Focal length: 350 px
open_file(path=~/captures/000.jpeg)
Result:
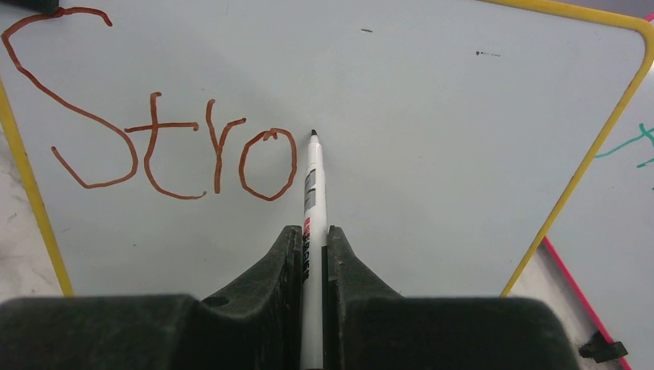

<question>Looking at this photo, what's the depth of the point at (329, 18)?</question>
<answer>about 17.0 centimeters</answer>
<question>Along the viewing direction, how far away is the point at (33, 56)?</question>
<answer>about 16.1 centimeters</answer>
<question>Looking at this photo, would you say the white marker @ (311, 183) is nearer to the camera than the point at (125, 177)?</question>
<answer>yep</answer>
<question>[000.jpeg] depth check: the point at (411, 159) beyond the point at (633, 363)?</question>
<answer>nope</answer>
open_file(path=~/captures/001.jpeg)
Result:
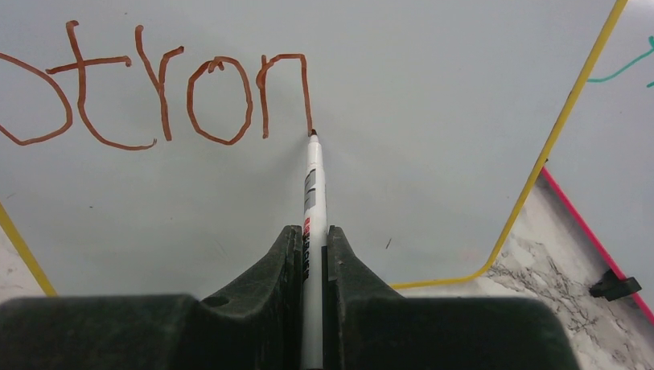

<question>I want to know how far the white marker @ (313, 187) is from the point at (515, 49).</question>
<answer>about 14.0 centimeters</answer>
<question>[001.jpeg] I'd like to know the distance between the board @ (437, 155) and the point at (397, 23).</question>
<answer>about 8.9 centimeters</answer>
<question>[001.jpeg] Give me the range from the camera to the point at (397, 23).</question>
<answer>about 17.7 centimeters</answer>
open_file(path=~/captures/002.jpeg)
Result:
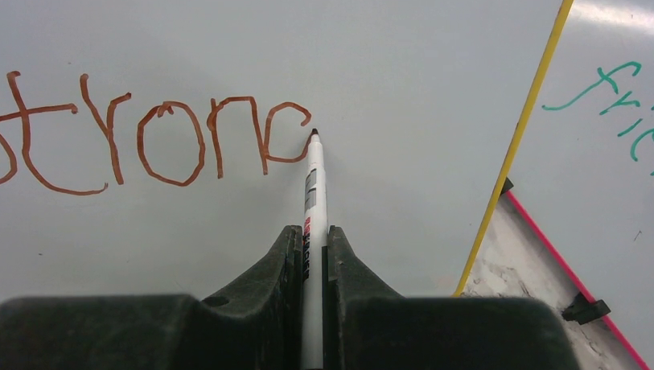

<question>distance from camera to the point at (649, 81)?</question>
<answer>about 30.4 centimeters</answer>
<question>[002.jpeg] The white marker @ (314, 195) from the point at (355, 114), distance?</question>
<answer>about 6.6 centimeters</answer>
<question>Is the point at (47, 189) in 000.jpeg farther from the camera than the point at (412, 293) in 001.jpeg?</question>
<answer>nope</answer>
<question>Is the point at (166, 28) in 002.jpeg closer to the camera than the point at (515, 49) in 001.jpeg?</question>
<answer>yep</answer>
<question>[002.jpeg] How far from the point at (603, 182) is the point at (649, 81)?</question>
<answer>about 9.5 centimeters</answer>
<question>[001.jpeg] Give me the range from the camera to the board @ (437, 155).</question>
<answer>about 22.9 centimeters</answer>
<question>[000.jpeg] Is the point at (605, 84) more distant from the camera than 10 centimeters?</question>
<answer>yep</answer>
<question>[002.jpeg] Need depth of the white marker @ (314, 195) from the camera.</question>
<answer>about 15.4 centimeters</answer>
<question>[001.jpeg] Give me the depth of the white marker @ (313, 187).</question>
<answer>about 15.7 centimeters</answer>
